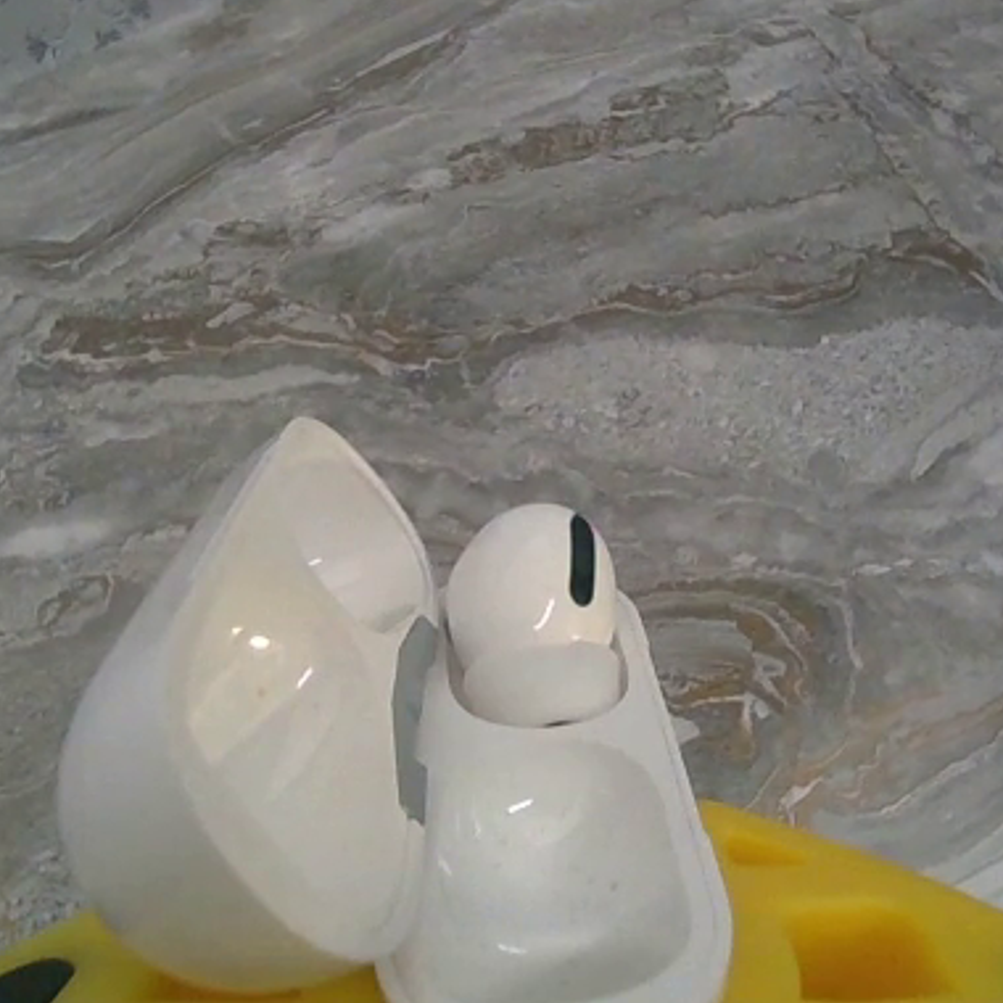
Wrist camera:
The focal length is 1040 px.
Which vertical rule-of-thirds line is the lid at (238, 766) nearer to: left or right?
Left.
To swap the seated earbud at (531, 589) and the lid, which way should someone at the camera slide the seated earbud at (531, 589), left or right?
Left.
